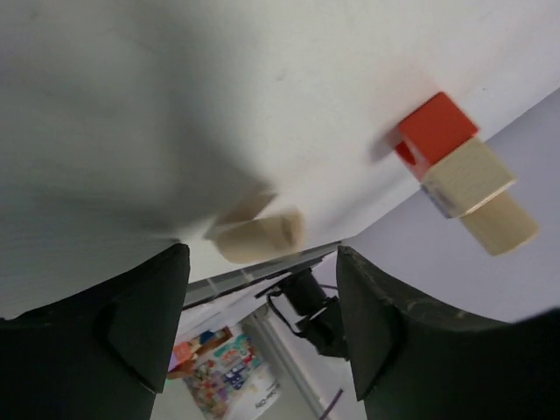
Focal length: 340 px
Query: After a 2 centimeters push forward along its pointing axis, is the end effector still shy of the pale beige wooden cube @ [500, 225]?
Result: Yes
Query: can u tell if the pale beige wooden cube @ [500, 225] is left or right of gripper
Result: It's right for the pale beige wooden cube @ [500, 225].
